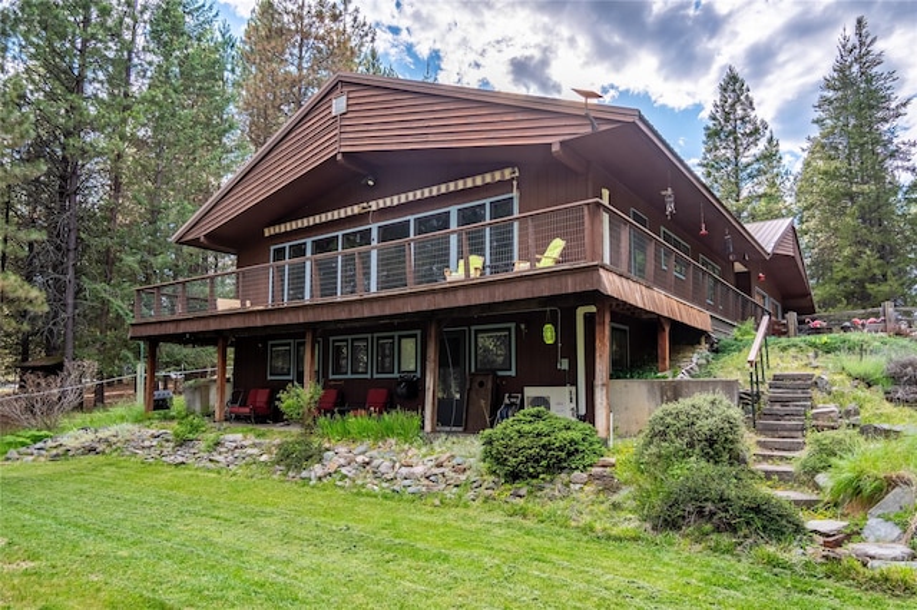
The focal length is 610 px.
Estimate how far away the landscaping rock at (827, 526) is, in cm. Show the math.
Edge pixels: (804, 525), (848, 525)
True size ≈ 36.4 cm
Apparent size = 848 − 804 = 44 px
Depth = focal length × true size / apparent size = 610 × 36.4 / 44 = 504.6 cm
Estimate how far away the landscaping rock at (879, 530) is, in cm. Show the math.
Edge pixels: (862, 530), (902, 531)
True size ≈ 31.7 cm
Apparent size = √((902 − 862)² + (531 − 530)²) = 40 px
Depth = focal length × true size / apparent size = 610 × 31.7 / 40 = 483.4 cm
